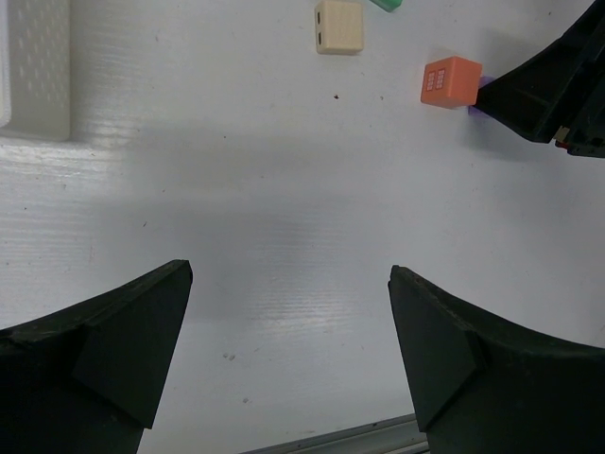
- Is the gripper to the left of the cream block at [339, 26] in the image?
- yes
- Is the gripper to the left of the orange-red cube at [450, 81] in the image?
- yes
- Is the gripper to the left of the white perforated box at [33, 66] in the image?
- no
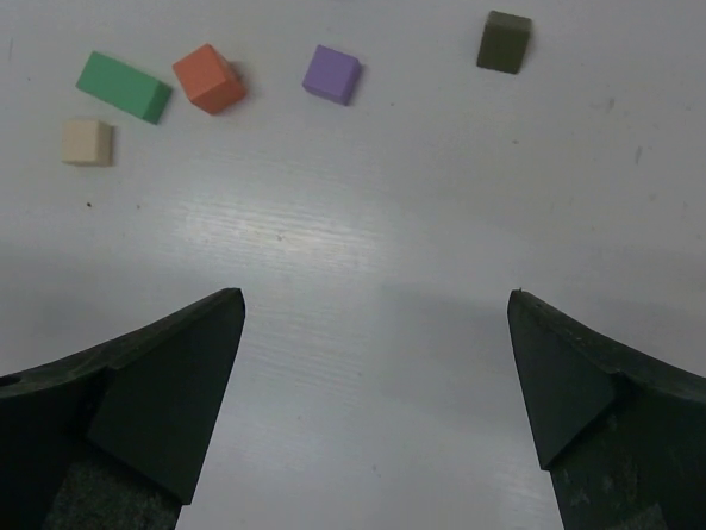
- Is the gripper to the left of the purple block at [331, 74] in the image?
- no
